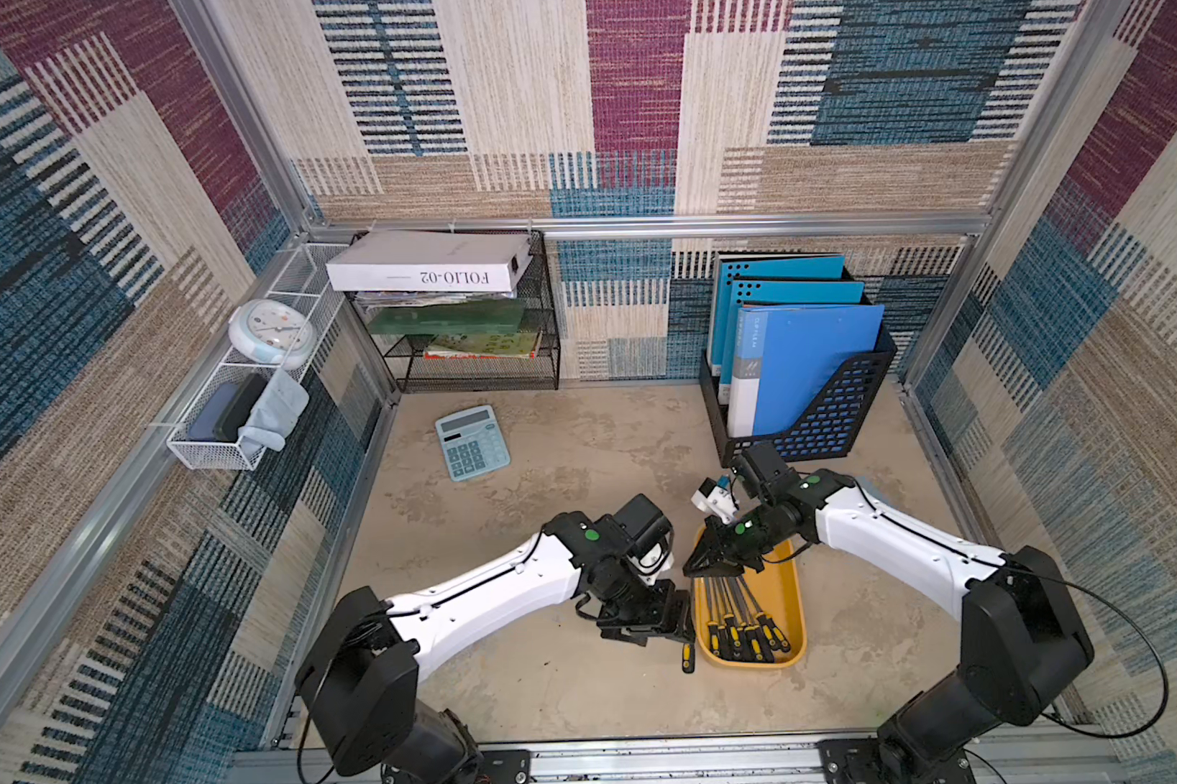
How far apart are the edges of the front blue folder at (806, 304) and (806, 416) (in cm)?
19.7
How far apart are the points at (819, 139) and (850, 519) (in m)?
0.630
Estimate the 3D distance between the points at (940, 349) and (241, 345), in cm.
125.8
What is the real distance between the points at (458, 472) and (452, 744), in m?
0.552
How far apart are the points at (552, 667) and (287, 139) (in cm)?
91.9
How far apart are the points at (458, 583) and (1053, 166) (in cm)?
103.9
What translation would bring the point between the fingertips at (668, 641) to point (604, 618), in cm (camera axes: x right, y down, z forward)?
-8.7, -4.8, -4.6
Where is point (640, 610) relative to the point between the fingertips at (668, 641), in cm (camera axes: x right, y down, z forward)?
-4.0, -6.9, -7.9
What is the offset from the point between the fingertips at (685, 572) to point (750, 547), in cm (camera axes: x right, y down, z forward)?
7.9, -5.5, -8.2
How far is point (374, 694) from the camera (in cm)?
41.2
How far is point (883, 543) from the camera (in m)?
0.546
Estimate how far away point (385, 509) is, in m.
1.039
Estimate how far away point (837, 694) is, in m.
0.822
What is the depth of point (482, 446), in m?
1.101
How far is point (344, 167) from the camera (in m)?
0.881
